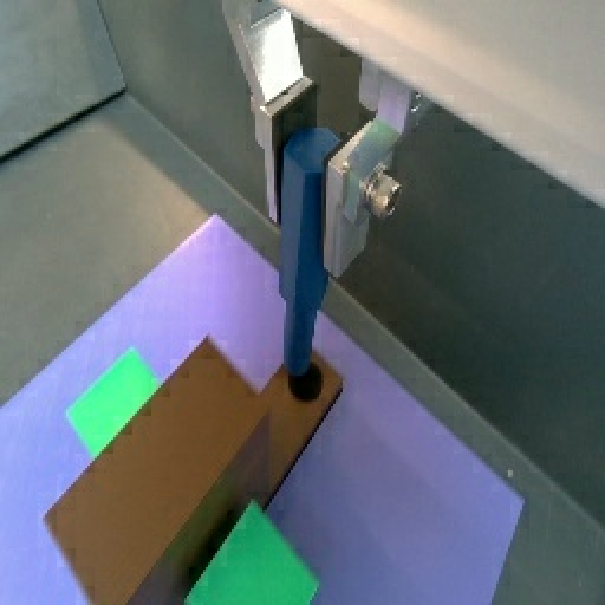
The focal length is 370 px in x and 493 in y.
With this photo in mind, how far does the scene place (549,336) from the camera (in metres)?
0.222

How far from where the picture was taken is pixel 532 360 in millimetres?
232

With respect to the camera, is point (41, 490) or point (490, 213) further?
point (490, 213)

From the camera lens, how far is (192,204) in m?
0.344

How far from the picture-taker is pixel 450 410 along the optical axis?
26.6 centimetres

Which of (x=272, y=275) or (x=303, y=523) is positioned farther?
(x=272, y=275)

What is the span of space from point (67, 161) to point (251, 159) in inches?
7.42

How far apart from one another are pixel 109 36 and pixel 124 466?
0.427 m

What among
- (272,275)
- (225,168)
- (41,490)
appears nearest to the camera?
(41,490)

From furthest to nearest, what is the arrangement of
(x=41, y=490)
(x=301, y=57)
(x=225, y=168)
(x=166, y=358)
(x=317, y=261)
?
(x=225, y=168)
(x=301, y=57)
(x=166, y=358)
(x=41, y=490)
(x=317, y=261)

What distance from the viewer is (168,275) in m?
0.238

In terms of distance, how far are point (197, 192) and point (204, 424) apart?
0.884ft

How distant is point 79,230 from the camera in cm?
32.1

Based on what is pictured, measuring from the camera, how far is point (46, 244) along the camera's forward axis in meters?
0.312

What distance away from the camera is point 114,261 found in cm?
30.8

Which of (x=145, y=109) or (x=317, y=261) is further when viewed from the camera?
(x=145, y=109)

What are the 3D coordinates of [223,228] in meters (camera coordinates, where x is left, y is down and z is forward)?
(0.051, -0.039, 0.260)

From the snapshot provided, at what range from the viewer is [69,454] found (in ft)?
0.599

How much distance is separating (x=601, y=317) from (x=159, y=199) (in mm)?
338

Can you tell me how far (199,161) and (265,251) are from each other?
113mm

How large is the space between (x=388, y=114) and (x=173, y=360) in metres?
0.158

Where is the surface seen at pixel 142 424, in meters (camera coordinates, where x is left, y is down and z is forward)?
(0.047, 0.028, 0.112)

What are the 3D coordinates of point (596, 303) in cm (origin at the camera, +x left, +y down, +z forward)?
(-16.7, 0.1, 20.2)
